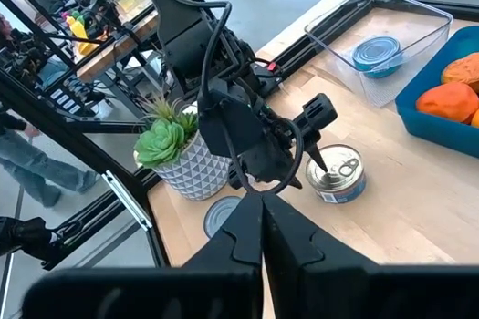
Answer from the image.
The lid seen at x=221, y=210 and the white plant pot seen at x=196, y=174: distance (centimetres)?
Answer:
About 7.9 centimetres
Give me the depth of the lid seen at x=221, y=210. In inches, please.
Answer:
About 20.3 inches
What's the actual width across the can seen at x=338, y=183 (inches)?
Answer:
About 3.2 inches
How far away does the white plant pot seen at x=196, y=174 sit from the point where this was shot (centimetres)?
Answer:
About 54.0 centimetres
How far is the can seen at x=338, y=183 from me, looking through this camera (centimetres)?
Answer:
About 42.4 centimetres
